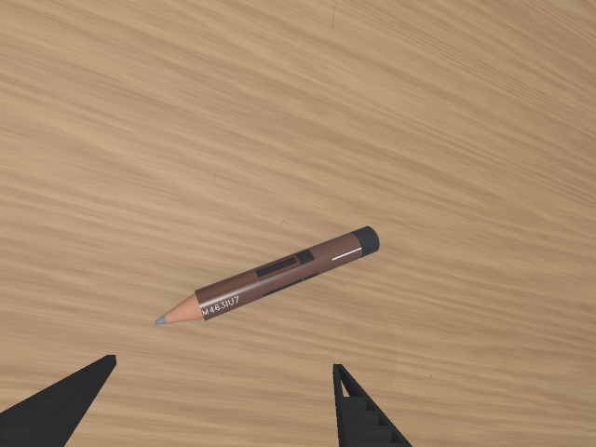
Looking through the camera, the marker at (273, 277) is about 0.19 m away.
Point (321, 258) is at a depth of 0.19 m.
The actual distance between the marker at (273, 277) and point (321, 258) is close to 0.03 m.
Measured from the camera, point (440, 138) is 0.24 m away.
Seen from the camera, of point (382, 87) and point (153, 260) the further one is point (382, 87).
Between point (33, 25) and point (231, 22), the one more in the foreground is point (33, 25).
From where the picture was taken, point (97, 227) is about 0.18 m away.
